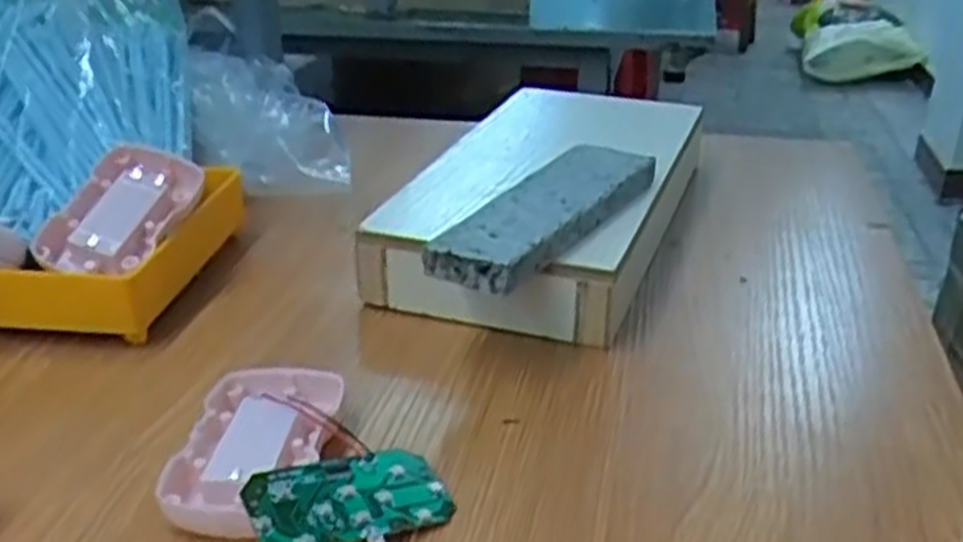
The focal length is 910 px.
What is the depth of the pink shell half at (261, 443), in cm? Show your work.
Opposite edges: (297, 368), (199, 534)
Real size ≈ 7.5 cm
Size in the image = √((297 − 199)² + (534 − 368)²) = 193 px
Depth = focal length × real size / size in the image = 910 × 7.5 / 193 = 35.4 cm
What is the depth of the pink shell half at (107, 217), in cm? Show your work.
Opposite edges: (172, 153), (66, 272)
Real size ≈ 8.1 cm
Size in the image = √((172 − 66)² + (272 − 153)²) = 159 px
Depth = focal length × real size / size in the image = 910 × 8.1 / 159 = 46.4 cm
